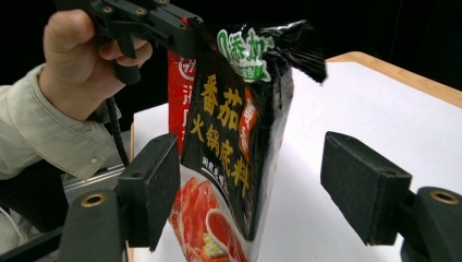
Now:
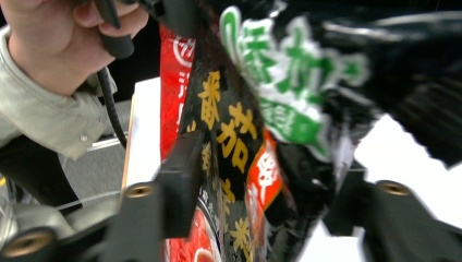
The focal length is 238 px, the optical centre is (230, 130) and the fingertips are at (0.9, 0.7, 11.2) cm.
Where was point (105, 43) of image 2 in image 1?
[117, 73]
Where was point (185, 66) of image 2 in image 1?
[188, 79]
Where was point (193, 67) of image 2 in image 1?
[195, 77]
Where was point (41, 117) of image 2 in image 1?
[60, 141]
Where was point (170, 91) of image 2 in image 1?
[176, 101]
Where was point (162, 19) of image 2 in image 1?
[172, 47]
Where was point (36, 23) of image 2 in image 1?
[70, 60]
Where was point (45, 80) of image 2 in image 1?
[66, 107]
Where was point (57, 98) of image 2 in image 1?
[75, 123]
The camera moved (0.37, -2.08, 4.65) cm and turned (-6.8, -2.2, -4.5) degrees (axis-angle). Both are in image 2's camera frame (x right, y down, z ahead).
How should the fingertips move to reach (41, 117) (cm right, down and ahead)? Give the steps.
Same point in image 1: (60, 141)
Lens distortion: small
Corrected for the turn = (60, 141) rotated by (6.8, 2.2, 4.5) degrees = (73, 100)
Parallax in x = 73 − 41 = 32 px
Pixels from centre = 73 − 230 = -157 px
Depth = (focal length × move right − pixels from centre × move ahead) / parallax = (238 × 0.37 − (-157) × 4.65) / 32 = (88.06 − (-730.05)) / 32 = 818.11 / 32 = 25.6 cm
Right of the camera ≈ -20.6 cm
Down from the camera ≈ -1.5 cm
Offset = (right, down, depth) − fingertips = (-20.6, -1.5, 25.6) − (0.9, 0.7, 11.2) = (-21.5, -2.2, 14.4) cm
If I closed now, would that point be between the fingertips? no
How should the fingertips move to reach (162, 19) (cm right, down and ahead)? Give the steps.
Same point in image 1: (172, 47)
Lens distortion: small
Corrected for the turn = (172, 47) rotated by (6.8, 2.2, 4.5) degrees = (187, 10)
Parallax in x = 187 − 162 = 25 px
Pixels from centre = 187 − 230 = -43 px
Depth = (focal length × move right − pixels from centre × move ahead) / parallax = (238 × 0.37 − (-43) × 4.65) / 25 = (88.06 − (-199.95)) / 25 = 288.01 / 25 = 11.5 cm
Right of the camera = (x − centre x) × depth / focal length = (162 − 230) × 11.5 / 238 = -3.3 cm
Down from the camera = (y − centre y) × depth / focal length = (19 − 130) × 11.5 / 238 = -5.4 cm
Offset = (right, down, depth) − fingertips = (-3.3, -5.4, 11.5) − (0.9, 0.7, 11.2) = (-4.2, -6.1, 0.3) cm
If I closed now, would that point be between the fingertips? no
